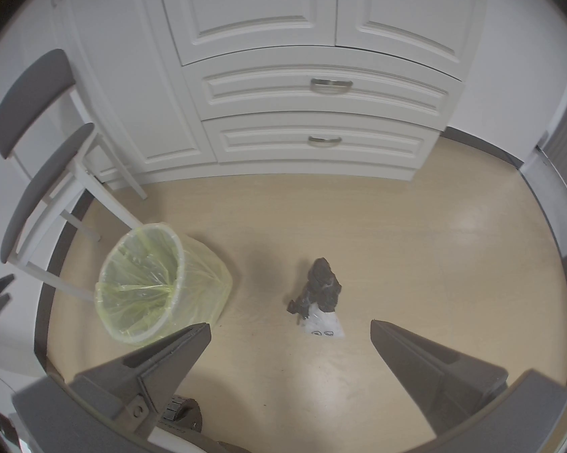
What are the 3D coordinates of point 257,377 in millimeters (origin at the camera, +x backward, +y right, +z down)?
(-335, -65, 368)

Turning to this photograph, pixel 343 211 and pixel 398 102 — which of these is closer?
pixel 398 102

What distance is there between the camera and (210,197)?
2.178 feet

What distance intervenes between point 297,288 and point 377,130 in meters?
0.546

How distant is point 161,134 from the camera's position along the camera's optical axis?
527 millimetres

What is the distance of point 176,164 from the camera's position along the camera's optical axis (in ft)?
2.150

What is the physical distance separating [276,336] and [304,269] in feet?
0.648

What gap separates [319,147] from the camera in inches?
22.41

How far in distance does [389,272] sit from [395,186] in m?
0.379

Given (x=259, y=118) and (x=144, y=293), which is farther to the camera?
(x=259, y=118)

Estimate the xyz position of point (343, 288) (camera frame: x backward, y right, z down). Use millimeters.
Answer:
(-444, 166, 168)

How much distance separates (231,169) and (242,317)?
1.824 feet

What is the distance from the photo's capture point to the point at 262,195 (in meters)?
0.645

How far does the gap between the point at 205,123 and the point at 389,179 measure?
0.730m

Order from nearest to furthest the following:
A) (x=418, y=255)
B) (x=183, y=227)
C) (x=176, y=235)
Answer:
(x=176, y=235) < (x=418, y=255) < (x=183, y=227)

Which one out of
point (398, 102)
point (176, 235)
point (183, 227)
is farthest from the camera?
point (183, 227)

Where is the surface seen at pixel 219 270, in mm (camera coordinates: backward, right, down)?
(-348, -134, 92)

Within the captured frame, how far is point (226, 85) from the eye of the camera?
0.398 metres

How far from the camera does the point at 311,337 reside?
38.3cm

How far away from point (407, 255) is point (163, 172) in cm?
103.5

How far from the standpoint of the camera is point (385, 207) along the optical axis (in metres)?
0.581

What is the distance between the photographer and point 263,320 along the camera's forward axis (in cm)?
41.4

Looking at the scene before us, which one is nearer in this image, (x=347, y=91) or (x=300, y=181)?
(x=347, y=91)
